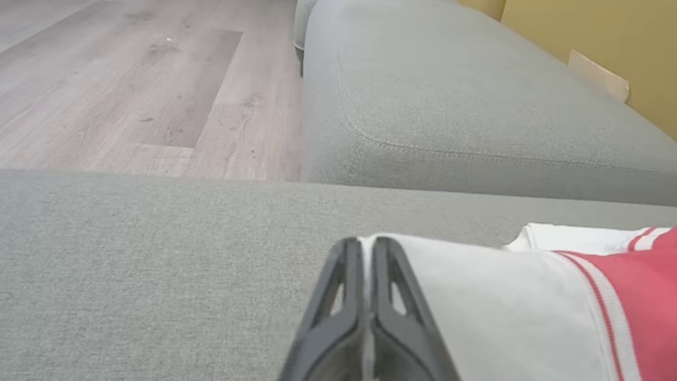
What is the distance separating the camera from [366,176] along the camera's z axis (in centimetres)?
60.5

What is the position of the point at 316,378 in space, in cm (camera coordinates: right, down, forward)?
(-0.3, 2.7, 6.9)

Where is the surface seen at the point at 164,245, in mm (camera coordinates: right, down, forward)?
(-109, 35, 309)

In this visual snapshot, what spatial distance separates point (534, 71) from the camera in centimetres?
87.6

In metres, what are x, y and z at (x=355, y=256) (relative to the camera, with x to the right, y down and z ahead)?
(0.003, 0.013, 0.094)

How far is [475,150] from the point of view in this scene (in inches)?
24.08

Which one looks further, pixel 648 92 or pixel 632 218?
pixel 648 92

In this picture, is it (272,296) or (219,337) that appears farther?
(272,296)

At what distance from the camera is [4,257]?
0.29 m

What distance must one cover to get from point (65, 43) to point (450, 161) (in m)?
1.75

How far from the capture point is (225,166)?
1.18m

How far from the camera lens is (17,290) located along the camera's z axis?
0.867ft

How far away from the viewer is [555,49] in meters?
1.20

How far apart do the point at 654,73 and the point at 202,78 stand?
133.2 centimetres

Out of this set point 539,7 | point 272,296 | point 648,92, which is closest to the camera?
point 272,296

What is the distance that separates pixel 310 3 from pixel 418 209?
58.18 inches

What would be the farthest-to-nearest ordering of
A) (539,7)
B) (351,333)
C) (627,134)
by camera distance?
(539,7)
(627,134)
(351,333)

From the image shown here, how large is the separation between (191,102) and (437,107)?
3.366 feet

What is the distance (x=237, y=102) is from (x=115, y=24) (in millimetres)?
980

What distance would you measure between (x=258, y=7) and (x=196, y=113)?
1596mm

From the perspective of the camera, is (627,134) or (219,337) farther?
(627,134)

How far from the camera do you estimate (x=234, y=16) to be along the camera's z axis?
2550 mm

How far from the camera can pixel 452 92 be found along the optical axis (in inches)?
27.72
